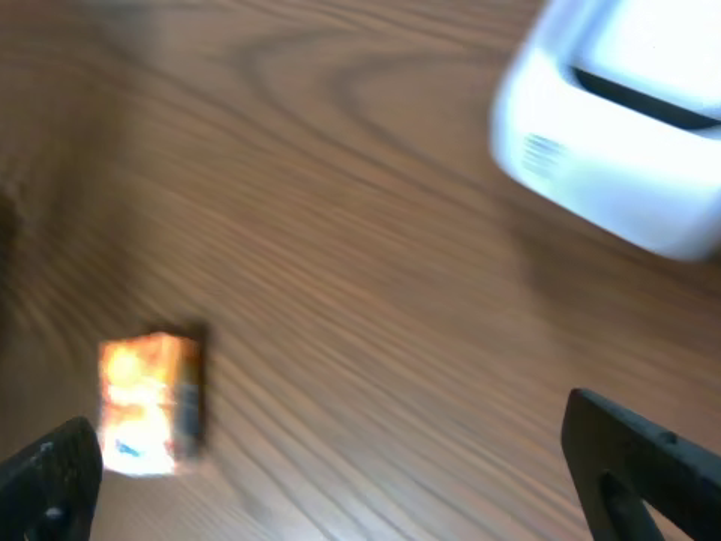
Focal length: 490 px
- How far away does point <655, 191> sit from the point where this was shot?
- approx. 7.3in
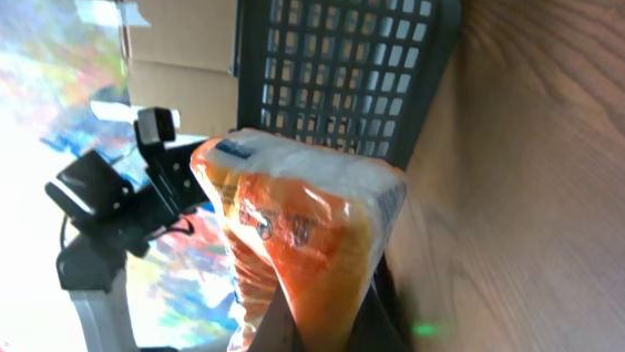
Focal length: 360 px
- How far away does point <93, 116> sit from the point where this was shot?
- approx. 37.6in
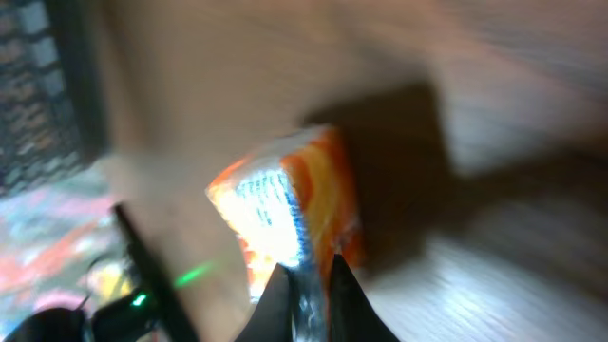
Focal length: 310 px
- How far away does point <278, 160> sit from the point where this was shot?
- approx. 3.2in
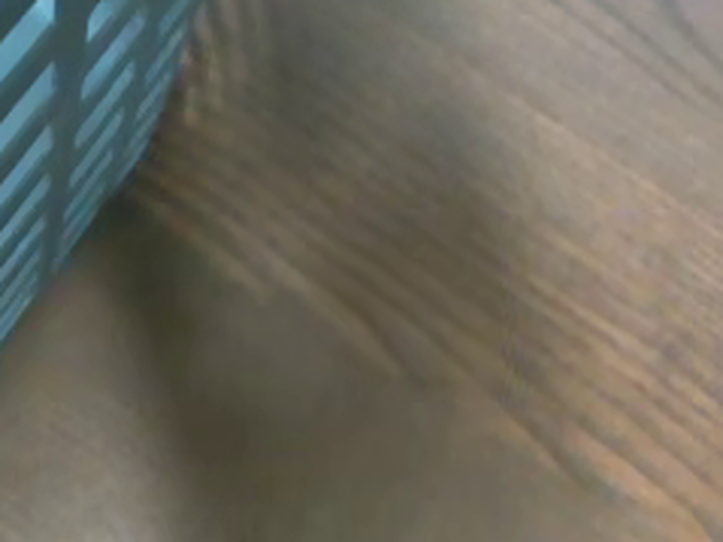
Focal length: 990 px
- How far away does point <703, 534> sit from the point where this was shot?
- approx. 15.4in
